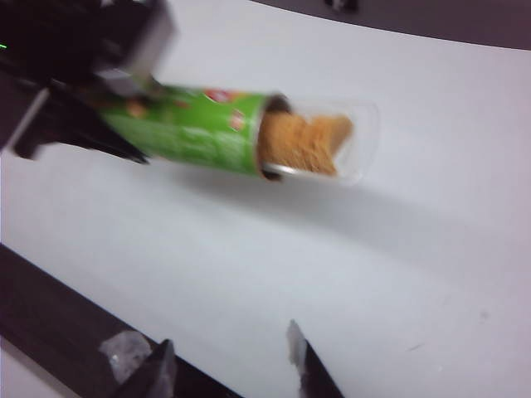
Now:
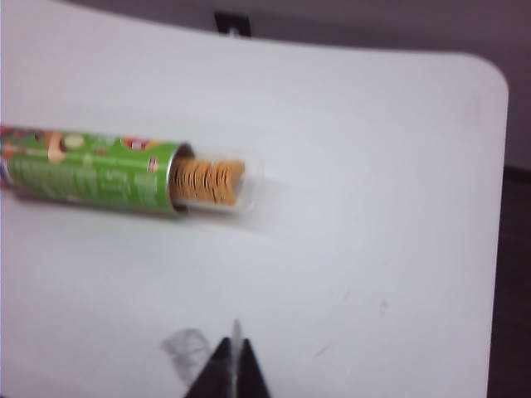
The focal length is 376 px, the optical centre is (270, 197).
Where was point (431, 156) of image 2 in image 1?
out of view
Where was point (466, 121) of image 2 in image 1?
out of view
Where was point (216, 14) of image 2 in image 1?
out of view
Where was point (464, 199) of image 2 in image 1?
out of view
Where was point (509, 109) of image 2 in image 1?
out of view
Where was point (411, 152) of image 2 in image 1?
out of view
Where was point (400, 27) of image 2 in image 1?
out of view
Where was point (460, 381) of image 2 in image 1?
out of view
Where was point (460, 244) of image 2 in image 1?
out of view
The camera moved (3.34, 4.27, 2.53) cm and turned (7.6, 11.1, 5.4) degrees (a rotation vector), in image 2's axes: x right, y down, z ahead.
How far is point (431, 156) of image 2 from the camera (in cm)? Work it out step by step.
Match in image 1: out of view, so can't triangulate
Depth: about 39.4 cm
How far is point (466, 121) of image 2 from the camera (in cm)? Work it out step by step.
Match in image 1: out of view, so can't triangulate
Depth: about 40.7 cm
